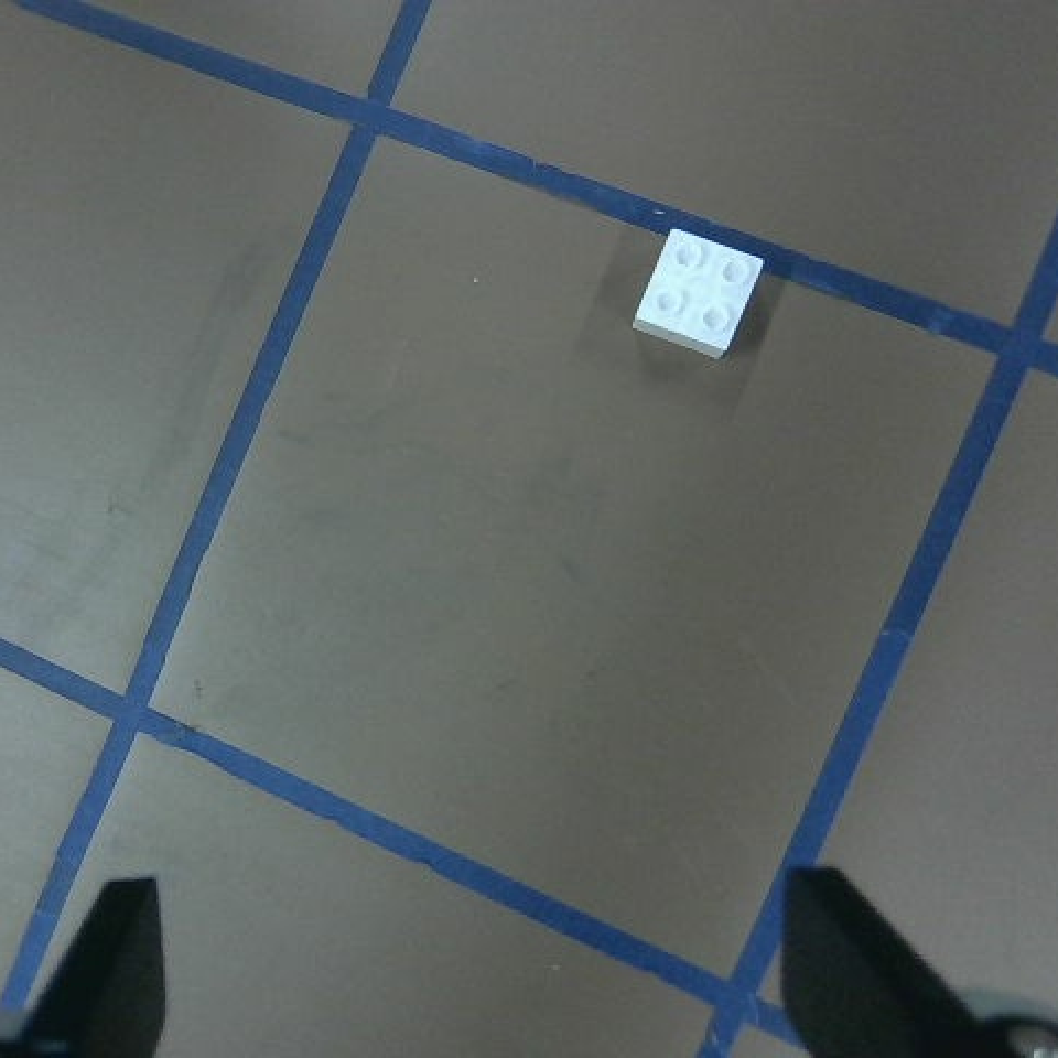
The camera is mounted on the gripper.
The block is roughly 3.1 cm across.
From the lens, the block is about 33.7 cm away.
